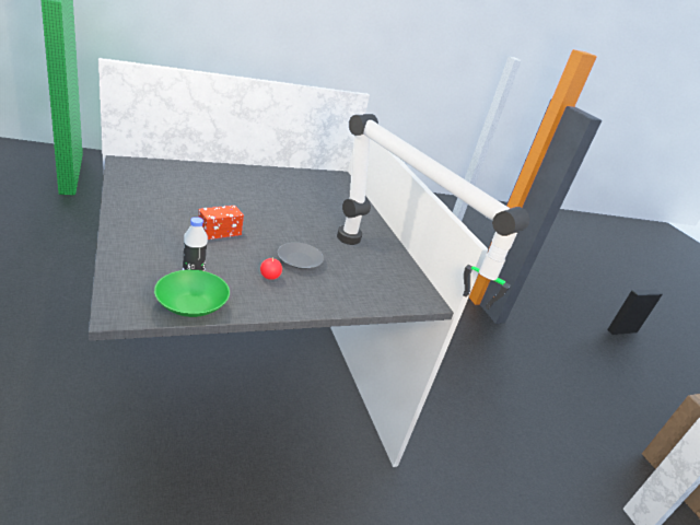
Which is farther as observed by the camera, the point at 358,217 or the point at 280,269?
the point at 358,217

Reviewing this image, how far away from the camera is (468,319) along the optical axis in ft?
9.434

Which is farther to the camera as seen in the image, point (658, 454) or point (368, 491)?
point (658, 454)

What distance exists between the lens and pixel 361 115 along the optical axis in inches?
63.28

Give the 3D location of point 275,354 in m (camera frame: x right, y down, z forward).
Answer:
(-0.337, 0.416, 2.316)

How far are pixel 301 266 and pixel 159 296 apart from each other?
17.91 inches

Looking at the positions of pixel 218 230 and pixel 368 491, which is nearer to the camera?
pixel 218 230

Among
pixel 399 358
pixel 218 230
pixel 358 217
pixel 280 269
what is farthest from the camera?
pixel 399 358

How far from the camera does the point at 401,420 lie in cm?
188.3

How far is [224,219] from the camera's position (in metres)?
1.611

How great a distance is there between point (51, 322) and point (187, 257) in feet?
3.843

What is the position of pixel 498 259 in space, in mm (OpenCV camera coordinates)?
(394, -7, 1368)

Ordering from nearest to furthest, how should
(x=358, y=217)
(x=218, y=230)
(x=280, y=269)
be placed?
1. (x=280, y=269)
2. (x=218, y=230)
3. (x=358, y=217)

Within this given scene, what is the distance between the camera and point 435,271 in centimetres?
166.4

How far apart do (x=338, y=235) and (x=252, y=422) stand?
80.9 centimetres

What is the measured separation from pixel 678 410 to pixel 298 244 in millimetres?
1730

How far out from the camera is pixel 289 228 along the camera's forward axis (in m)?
1.790

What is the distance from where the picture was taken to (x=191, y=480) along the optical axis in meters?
1.731

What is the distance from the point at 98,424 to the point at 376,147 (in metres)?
1.462

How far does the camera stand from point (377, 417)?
2.069 metres

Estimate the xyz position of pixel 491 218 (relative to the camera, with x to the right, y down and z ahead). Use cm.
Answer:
(37.1, -11.6, 134.8)

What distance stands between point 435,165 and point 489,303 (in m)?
0.415

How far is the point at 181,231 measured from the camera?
5.330ft
